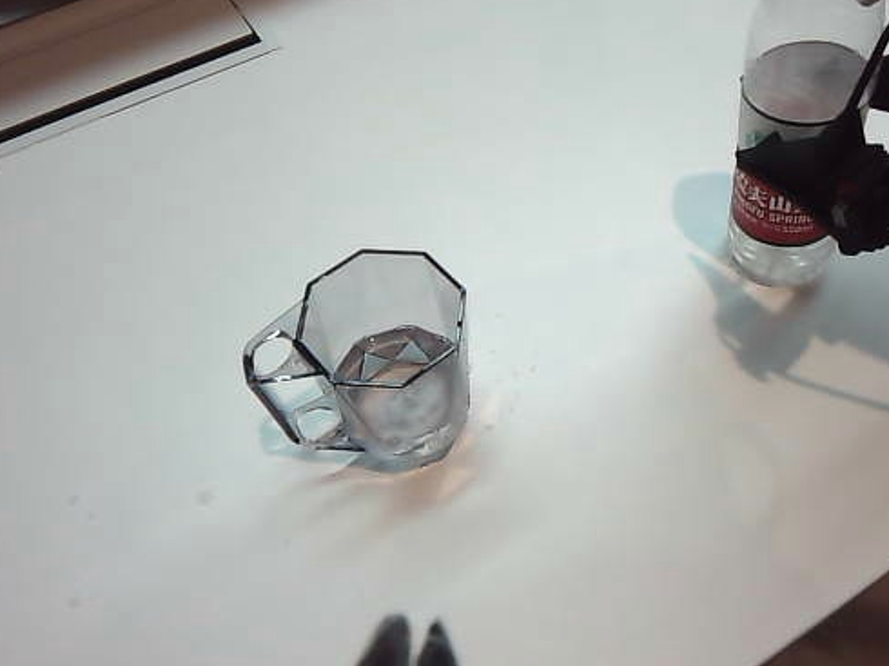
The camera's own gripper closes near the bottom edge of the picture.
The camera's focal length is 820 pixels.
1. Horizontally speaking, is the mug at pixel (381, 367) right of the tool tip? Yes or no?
No
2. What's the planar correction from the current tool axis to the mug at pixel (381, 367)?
6.0 cm left; 17.1 cm down
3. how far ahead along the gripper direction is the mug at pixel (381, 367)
33.5 cm
